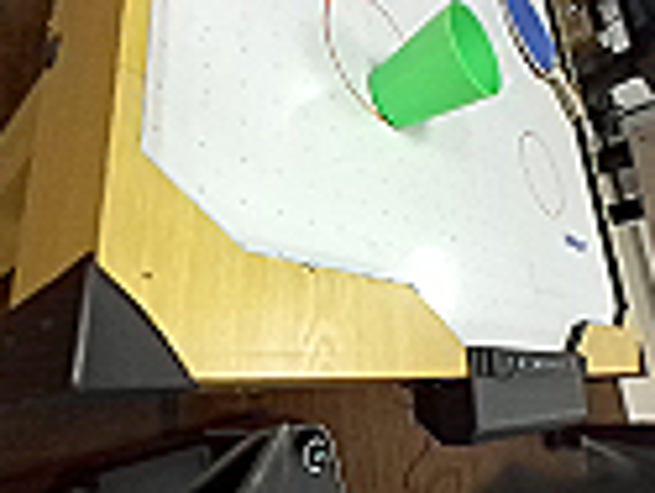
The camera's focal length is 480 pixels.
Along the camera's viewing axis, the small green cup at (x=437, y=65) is 13.4 inches out.
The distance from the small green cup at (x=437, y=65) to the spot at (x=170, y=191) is 8.6 inches.
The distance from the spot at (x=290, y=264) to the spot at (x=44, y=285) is 4.7 inches.
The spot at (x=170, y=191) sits 8.9 inches from the camera.
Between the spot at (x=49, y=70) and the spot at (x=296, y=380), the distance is 9.9 inches.
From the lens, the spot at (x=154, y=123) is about 9.7 inches away.
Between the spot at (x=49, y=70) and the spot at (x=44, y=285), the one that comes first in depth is the spot at (x=44, y=285).
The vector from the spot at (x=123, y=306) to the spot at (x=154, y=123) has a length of 3.9 inches.
